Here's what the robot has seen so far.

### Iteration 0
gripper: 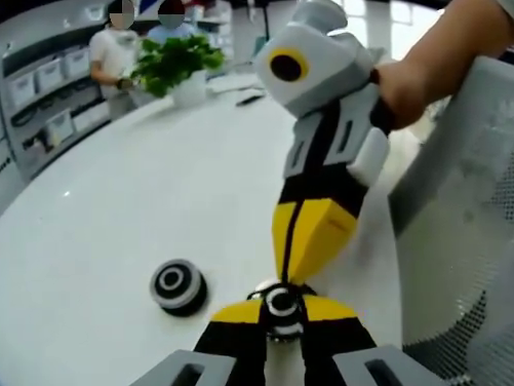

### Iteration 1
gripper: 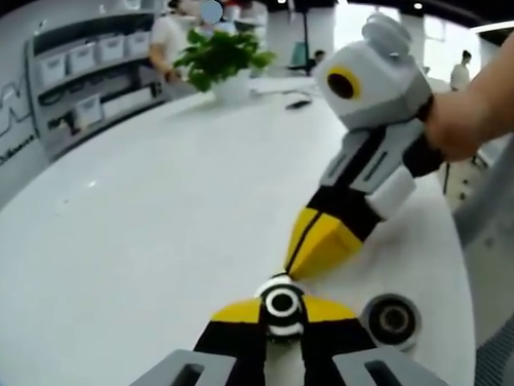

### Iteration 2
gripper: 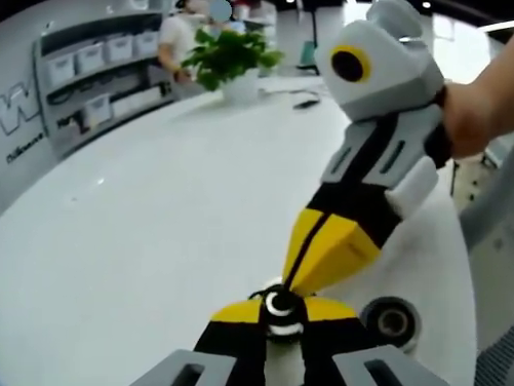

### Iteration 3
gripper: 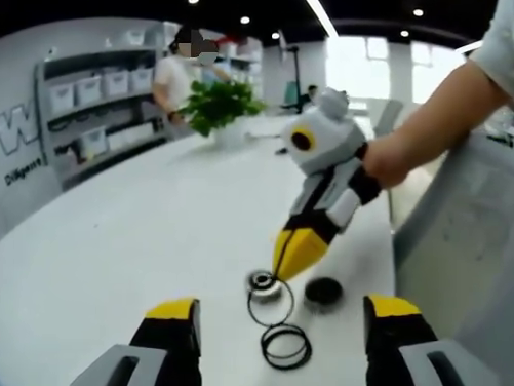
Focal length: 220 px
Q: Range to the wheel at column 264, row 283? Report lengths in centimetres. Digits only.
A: 22.6
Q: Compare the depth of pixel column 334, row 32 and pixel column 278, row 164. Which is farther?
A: pixel column 334, row 32
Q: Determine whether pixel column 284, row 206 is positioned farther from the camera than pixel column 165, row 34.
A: no
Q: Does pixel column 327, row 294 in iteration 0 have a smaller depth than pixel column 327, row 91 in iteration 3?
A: yes
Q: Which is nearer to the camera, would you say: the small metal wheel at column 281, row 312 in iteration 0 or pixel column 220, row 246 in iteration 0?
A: small metal wheel at column 281, row 312 in iteration 0
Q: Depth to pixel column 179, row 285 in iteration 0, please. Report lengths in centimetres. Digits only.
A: 13.7
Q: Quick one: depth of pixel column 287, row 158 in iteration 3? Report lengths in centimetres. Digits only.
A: 69.4
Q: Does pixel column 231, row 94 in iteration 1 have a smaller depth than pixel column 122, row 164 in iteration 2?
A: no
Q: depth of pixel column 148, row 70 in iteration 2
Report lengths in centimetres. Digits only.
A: 218.1
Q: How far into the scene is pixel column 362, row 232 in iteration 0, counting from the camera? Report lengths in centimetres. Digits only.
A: 17.6
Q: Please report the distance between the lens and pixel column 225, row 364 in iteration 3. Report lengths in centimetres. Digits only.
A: 15.6
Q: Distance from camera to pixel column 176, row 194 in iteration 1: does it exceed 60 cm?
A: no
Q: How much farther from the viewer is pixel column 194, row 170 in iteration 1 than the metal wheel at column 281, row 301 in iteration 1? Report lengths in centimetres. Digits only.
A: 20.6
